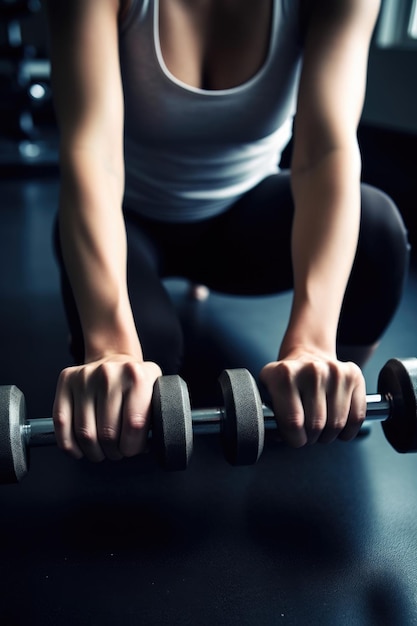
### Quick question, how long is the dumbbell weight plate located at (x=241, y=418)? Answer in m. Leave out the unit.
0.105

